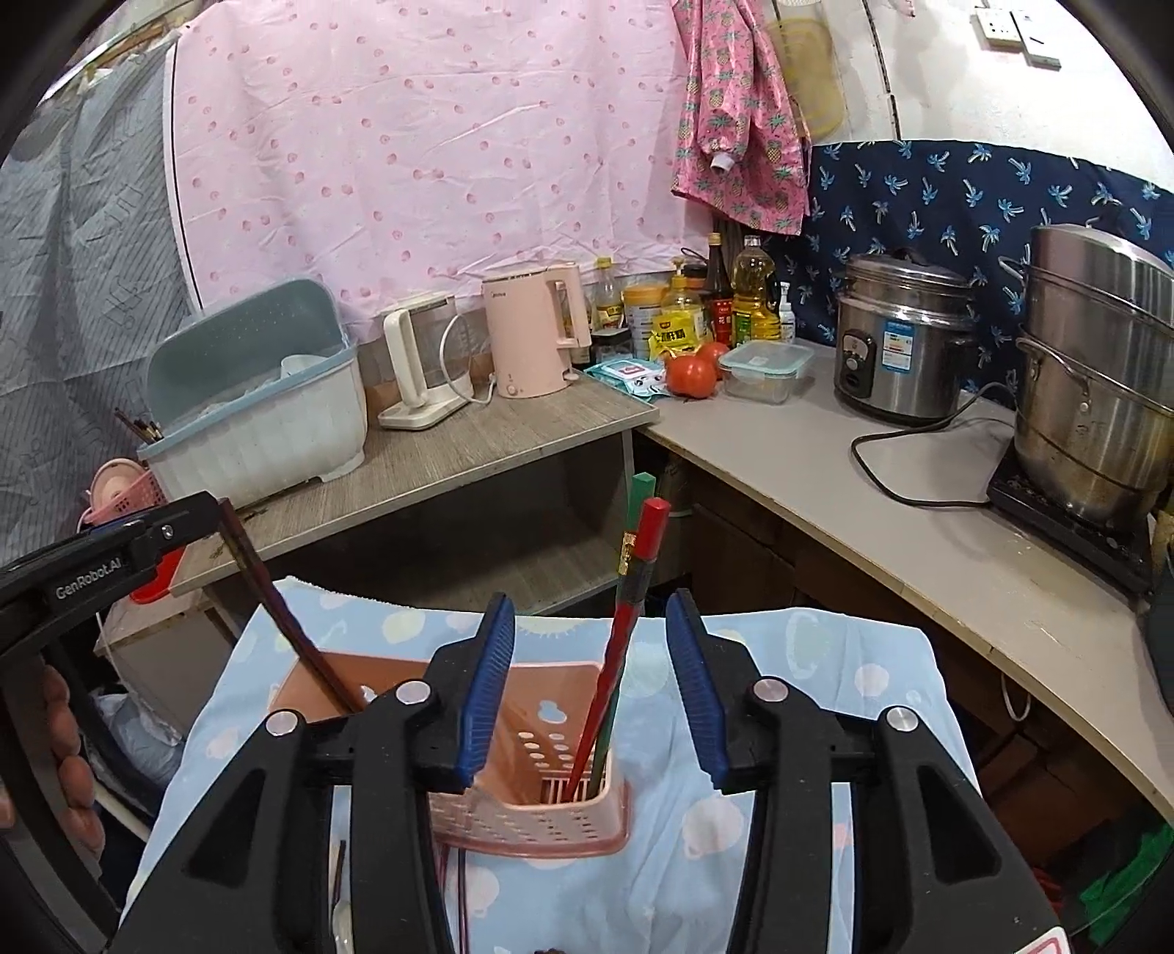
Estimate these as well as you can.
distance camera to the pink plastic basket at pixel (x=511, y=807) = 0.18 m
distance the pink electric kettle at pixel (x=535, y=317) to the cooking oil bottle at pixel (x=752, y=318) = 0.46 m
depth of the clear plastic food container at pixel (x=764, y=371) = 0.70 m
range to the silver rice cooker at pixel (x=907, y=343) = 0.54 m
